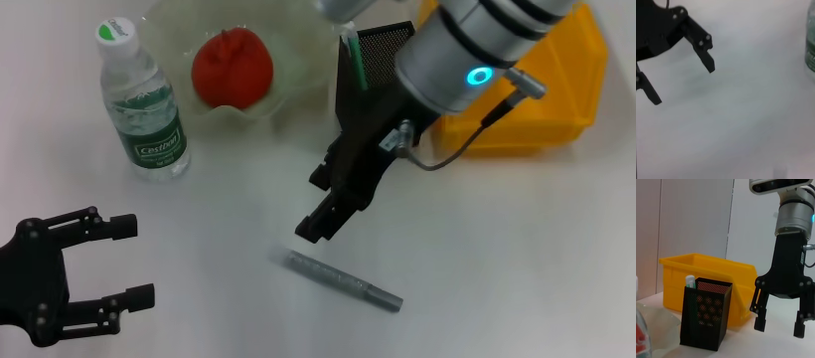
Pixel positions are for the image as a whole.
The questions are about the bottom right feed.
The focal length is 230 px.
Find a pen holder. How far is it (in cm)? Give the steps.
Pixel: (706, 316)
Edges: (699, 348), (709, 279)
Apparent span = √((709 - 699)² + (348 - 279)²) = 70 px
Real span ≈ 13.1 cm
Distance = focal length · real span / apparent span = 230 · 13.1 / 70 = 43.0 cm
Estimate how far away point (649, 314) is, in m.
0.425
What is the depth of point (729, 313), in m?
0.494
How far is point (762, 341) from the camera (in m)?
0.471
